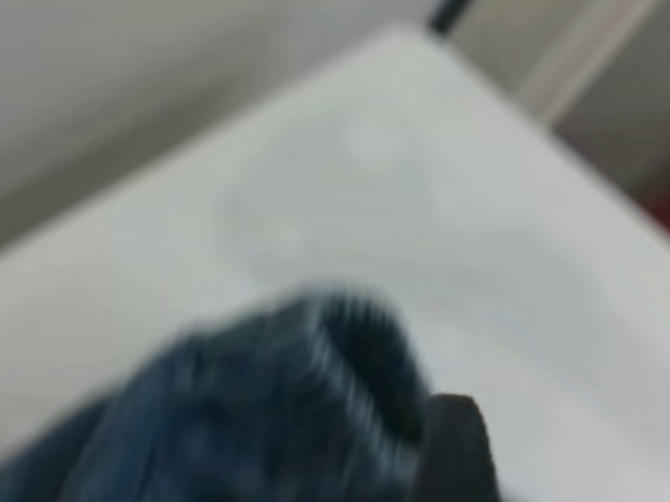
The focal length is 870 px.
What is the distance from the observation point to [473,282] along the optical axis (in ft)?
1.543

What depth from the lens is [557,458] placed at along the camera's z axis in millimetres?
428

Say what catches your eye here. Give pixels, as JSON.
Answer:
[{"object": "lifted waistband", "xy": [341, 343]}]

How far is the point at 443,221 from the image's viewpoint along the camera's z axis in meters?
0.487

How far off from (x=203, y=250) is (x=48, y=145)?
0.152m

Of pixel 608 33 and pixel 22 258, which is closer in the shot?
pixel 22 258

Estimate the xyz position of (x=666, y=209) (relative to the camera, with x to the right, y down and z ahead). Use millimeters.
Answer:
(526, -66, 1382)

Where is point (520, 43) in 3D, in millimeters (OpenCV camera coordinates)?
(231, -260, 1090)

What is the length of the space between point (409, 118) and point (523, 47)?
2.033ft

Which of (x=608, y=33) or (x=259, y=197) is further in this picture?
(x=608, y=33)

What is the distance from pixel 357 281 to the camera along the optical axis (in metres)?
0.435

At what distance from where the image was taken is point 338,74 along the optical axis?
52.3cm

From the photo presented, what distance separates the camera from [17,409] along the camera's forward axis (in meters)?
0.329

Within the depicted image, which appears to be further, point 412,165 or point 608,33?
point 608,33

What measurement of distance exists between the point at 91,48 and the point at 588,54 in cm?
76.4

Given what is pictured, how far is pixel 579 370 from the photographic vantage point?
0.468 m

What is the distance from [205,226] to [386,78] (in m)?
0.183

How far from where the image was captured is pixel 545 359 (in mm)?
462
